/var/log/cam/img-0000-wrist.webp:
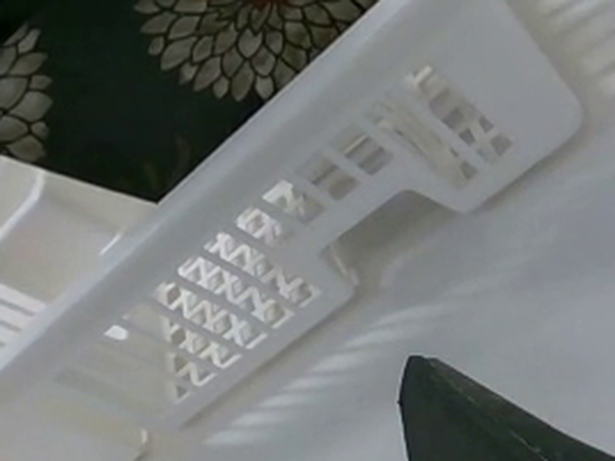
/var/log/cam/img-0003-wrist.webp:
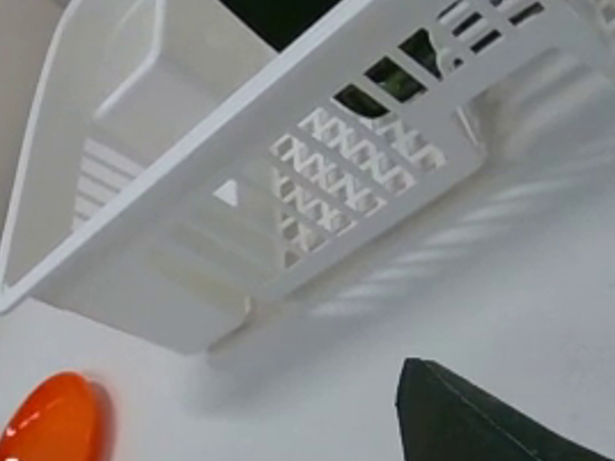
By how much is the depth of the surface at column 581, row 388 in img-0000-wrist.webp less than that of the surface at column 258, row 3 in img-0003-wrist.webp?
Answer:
11.8 cm.
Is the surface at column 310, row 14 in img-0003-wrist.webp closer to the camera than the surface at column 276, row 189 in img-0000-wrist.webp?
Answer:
No.
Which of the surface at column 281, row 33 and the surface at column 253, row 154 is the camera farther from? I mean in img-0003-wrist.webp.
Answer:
The surface at column 281, row 33.
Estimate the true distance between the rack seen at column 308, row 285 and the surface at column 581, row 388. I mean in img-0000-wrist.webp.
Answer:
14.9 cm.
